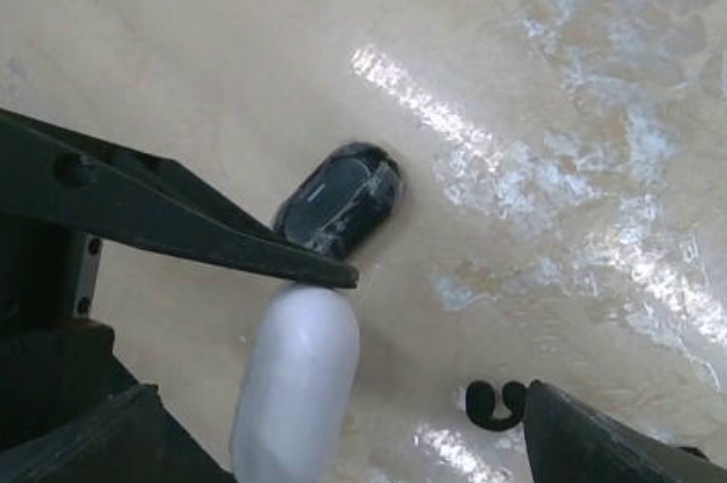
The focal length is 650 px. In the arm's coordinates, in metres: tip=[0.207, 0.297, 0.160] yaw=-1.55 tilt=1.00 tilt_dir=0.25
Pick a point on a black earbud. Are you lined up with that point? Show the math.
Black earbud: at (482, 407)
Going straight down, the gripper lands at: (454, 384)
Error right in the picture ≈ 0.014 m
Error up in the picture ≈ -0.009 m
Picture right, in the arm's axes = (cos(yaw), sin(yaw)) = (cos(-1.55), sin(-1.55)) = (0.021, -1.000)
Picture up, in the arm's axes = (-sin(yaw), cos(yaw)) = (1.000, 0.021)
Move = error right * picture right + error up * picture up = 0.014 * (0.021, -1.000) + (-0.009) * (1.000, 0.021) = (-0.009, -0.014) m
Target = tip + move = (0.207, 0.297) + (-0.009, -0.014) = (0.198, 0.283) m
Length of the move = sqrt((-0.009)^2 + (-0.014)^2) = 0.017 m
Lined up (within 0.02 m)? 0.017 < 0.02, so yes
